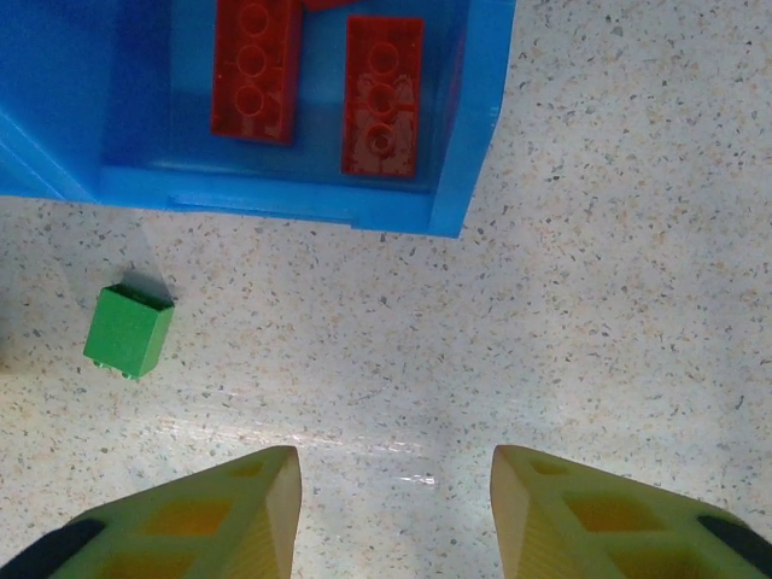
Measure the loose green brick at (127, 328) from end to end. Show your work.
True size ≈ 4.0 cm
Endpoints: (115, 367), (140, 291)
Apparent size = √((140 - 115)² + (367 - 291)²) = 80 px
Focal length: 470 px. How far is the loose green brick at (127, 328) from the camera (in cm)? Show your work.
Distance = focal length · true size / apparent size = 470 · 4.0 / 80 = 23.5 cm
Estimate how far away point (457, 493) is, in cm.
26.0
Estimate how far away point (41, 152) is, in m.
0.154
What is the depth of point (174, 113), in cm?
22.4
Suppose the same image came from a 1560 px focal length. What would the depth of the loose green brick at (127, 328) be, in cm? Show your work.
Distance = focal length · true size / apparent size = 1560 · 4.0 / 80 = 78.0 cm
